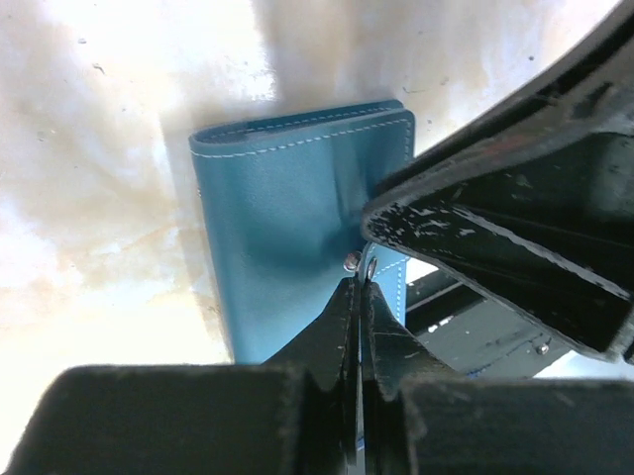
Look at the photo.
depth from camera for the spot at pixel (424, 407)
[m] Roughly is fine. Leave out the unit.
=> 0.03
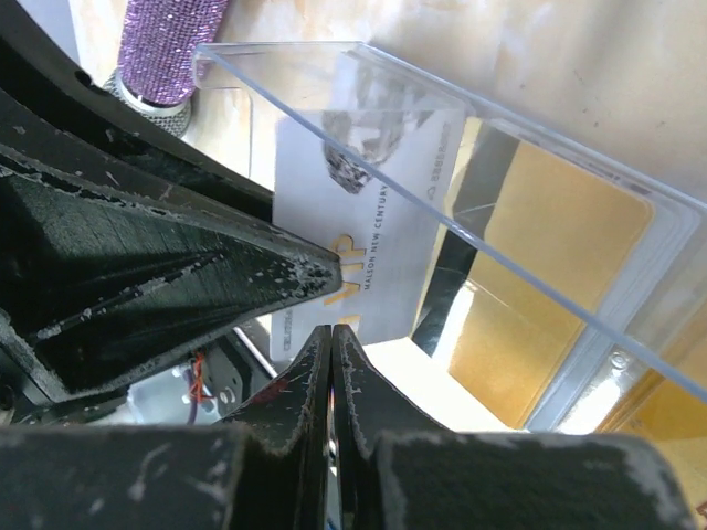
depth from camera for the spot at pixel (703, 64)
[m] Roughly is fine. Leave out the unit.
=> 0.10
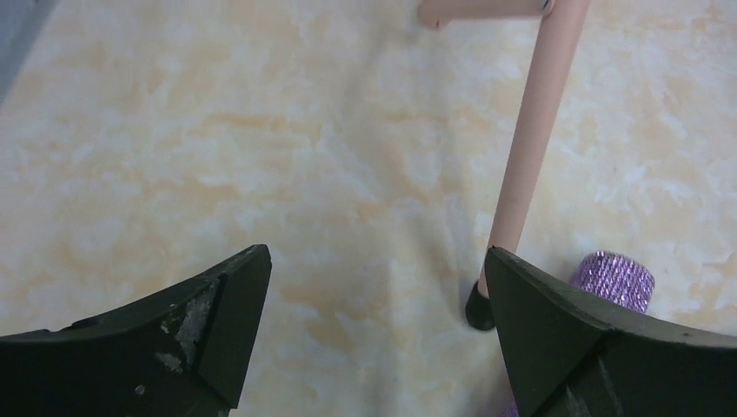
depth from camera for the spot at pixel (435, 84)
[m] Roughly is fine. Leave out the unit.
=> 0.27
